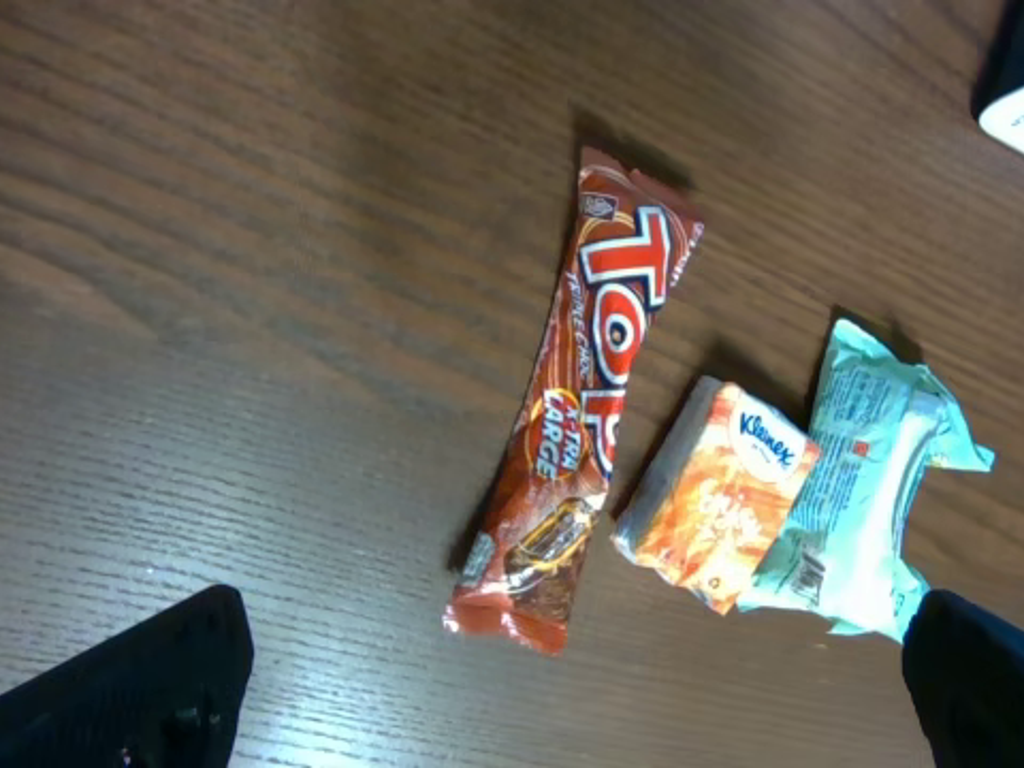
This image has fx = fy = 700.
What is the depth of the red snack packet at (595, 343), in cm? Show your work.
Real size ≈ 16.9 cm
Endpoints: (508, 636), (646, 178)
Apparent size = √((646 − 508)² + (636 − 178)²) = 478 px
Depth = focal length × real size / apparent size = 700 × 16.9 / 478 = 24.7 cm
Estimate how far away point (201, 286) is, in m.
0.220
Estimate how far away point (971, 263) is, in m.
0.306
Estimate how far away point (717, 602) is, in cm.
25.6
